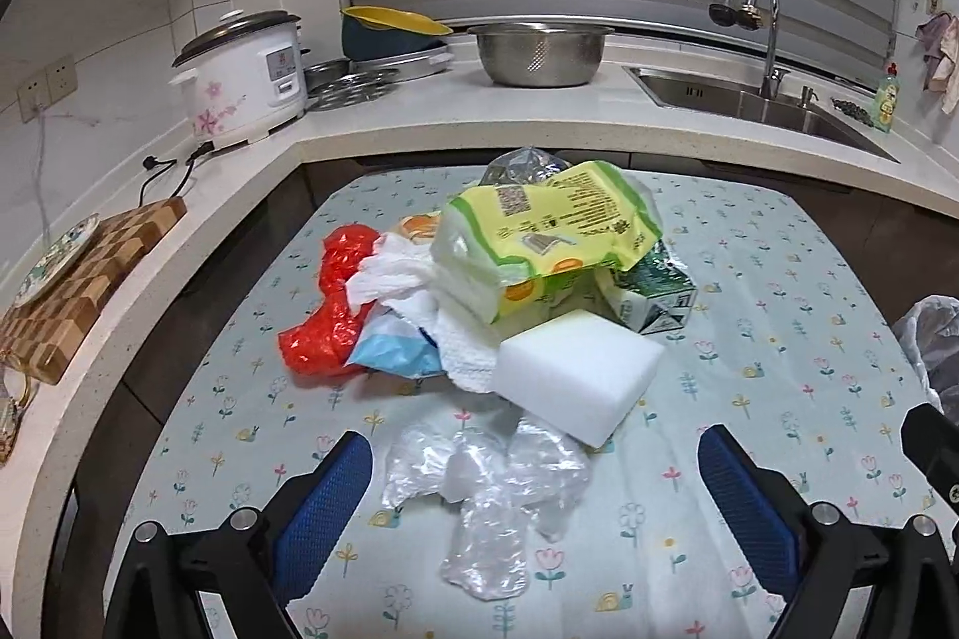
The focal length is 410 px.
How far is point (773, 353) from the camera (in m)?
0.286
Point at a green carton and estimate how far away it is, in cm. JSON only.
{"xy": [657, 293], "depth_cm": 28.0}
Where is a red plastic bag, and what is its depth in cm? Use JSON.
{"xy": [326, 342], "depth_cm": 25.8}
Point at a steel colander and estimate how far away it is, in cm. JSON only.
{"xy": [541, 51], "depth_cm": 59.0}
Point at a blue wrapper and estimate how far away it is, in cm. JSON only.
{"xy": [391, 356], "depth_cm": 24.6}
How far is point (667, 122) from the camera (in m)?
0.507
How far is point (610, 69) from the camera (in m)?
0.814
